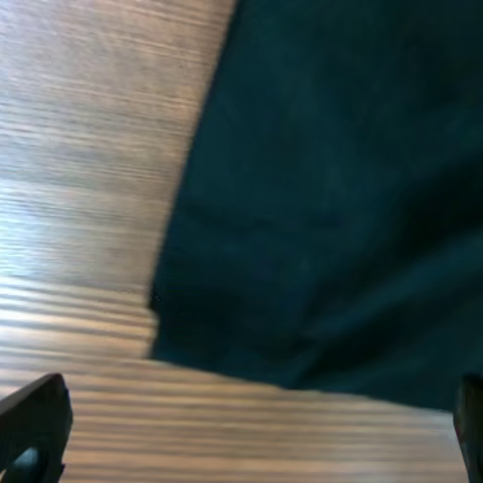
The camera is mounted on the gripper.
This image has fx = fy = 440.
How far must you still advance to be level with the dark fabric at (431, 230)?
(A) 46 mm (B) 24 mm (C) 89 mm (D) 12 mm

C

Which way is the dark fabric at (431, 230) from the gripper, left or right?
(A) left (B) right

B

